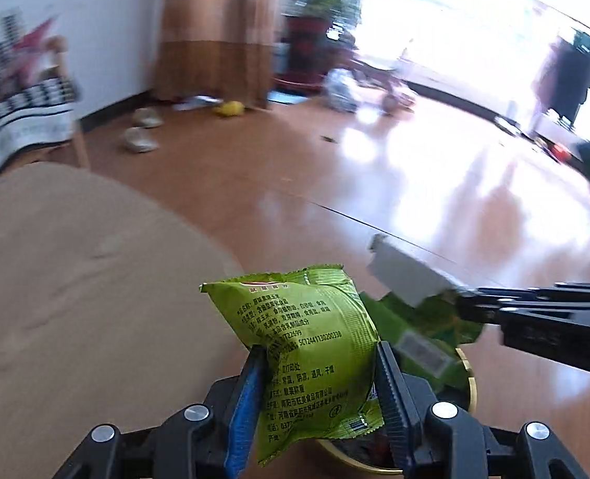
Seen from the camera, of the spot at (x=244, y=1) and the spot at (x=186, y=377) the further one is the spot at (x=244, y=1).
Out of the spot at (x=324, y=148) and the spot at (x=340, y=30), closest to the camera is the spot at (x=324, y=148).
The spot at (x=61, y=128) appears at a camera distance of 0.8 meters.
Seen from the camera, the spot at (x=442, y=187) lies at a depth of 1.3 meters.
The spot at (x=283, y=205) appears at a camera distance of 1.1 meters.
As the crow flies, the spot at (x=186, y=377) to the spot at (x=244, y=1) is 1.9 meters.
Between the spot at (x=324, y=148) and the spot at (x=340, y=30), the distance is 1.3 meters.
